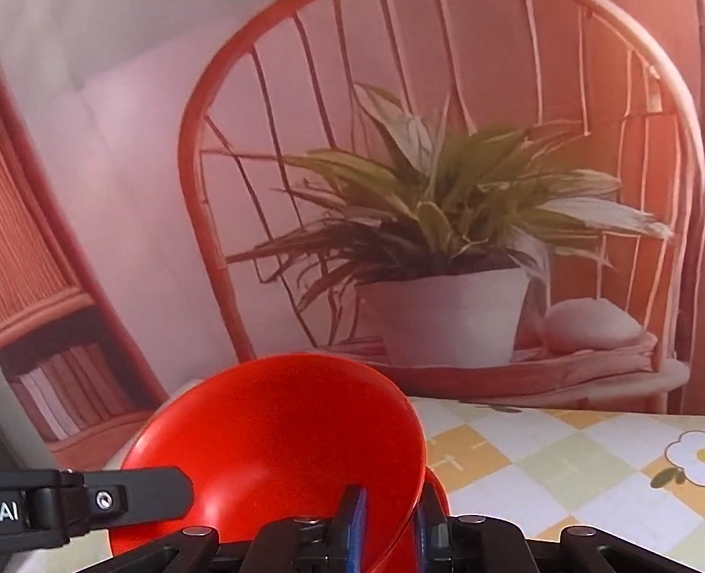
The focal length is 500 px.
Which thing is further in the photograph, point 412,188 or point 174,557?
point 412,188

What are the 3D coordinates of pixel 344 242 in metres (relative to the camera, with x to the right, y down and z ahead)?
(-0.006, -0.036, 0.410)

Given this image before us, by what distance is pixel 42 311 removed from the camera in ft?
1.625

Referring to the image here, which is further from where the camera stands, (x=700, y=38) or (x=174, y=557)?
(x=700, y=38)

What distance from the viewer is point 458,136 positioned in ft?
1.138

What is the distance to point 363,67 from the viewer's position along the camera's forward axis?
32.9 cm

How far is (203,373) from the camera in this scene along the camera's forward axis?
20.42 inches

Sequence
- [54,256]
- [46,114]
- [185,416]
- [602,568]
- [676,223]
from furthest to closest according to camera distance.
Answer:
[54,256], [46,114], [676,223], [185,416], [602,568]

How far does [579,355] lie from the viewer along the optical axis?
405mm

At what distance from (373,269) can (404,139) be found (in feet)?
0.378

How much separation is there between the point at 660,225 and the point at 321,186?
264 millimetres

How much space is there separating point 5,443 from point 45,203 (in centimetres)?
106.2

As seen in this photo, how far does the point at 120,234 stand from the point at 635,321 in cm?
46.5

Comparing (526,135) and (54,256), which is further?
(54,256)

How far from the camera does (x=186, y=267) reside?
17.50 inches

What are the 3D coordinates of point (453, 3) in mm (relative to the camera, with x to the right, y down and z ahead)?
(62, -192, 294)

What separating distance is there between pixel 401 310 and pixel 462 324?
0.054 meters

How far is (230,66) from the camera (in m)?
0.340

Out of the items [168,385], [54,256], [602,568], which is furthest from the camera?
[168,385]

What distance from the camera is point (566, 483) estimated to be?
266 mm

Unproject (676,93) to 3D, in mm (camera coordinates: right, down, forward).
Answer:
(220, -148, 285)

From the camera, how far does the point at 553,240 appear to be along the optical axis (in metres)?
0.371

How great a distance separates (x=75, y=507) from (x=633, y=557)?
0.132 metres
